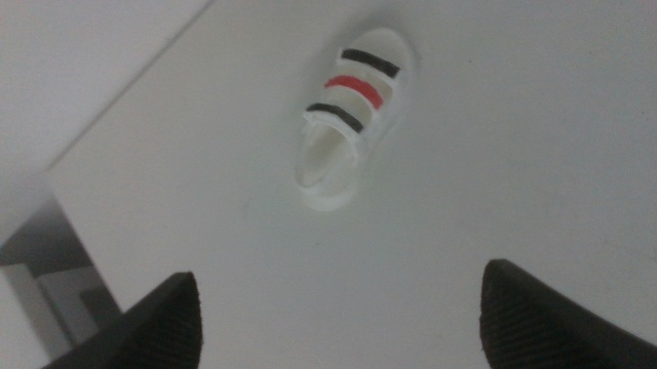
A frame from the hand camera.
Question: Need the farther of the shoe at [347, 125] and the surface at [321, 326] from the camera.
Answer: The surface at [321, 326].

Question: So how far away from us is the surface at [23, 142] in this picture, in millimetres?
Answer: 388 mm.

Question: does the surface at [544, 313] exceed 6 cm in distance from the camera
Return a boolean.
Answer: True

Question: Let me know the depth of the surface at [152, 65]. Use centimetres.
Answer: 39.9 cm.

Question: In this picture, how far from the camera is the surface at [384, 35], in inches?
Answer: 12.7 in.

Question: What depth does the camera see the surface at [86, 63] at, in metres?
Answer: 0.359 m.

